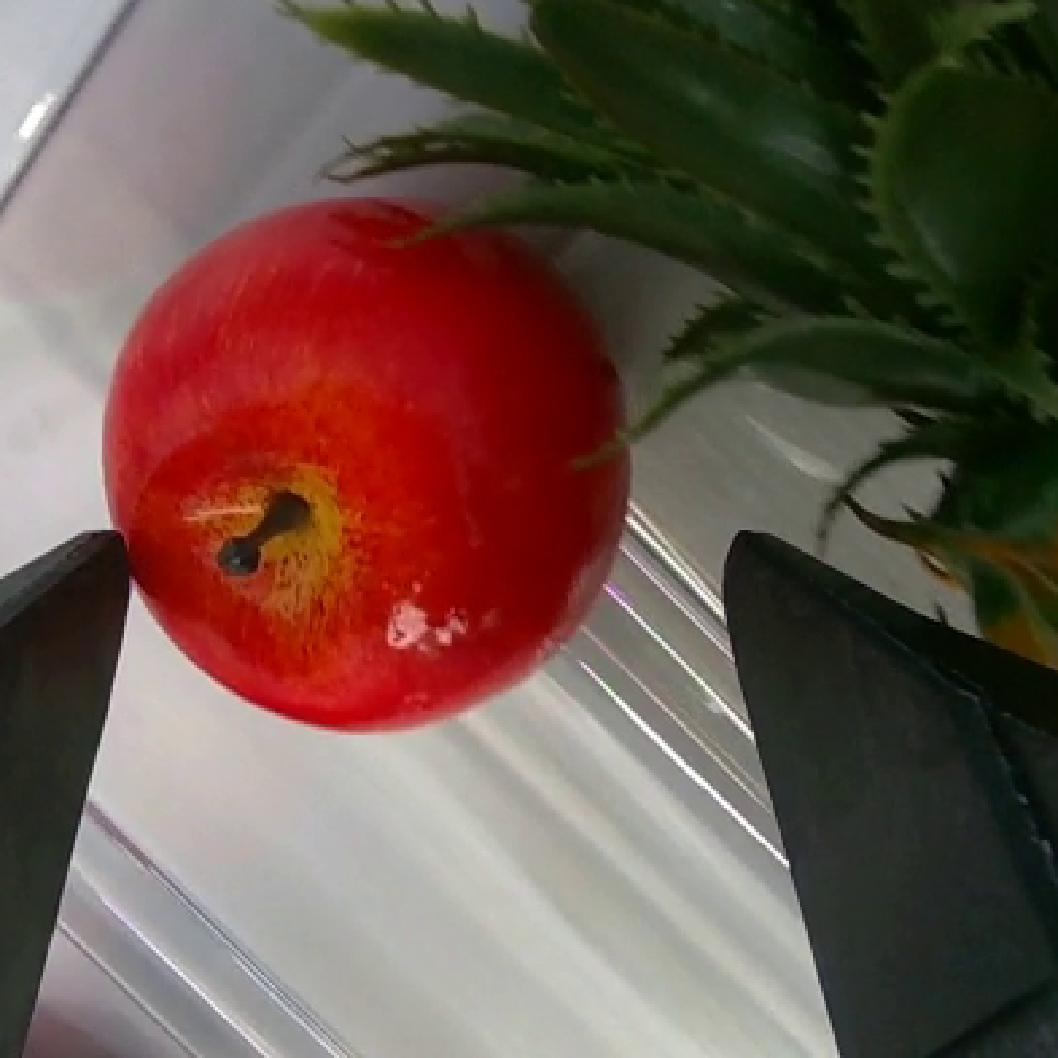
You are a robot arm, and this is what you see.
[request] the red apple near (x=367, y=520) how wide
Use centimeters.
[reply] Maybe 7.3 cm.
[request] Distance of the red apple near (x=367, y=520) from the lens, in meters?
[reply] Looks like 0.132 m.
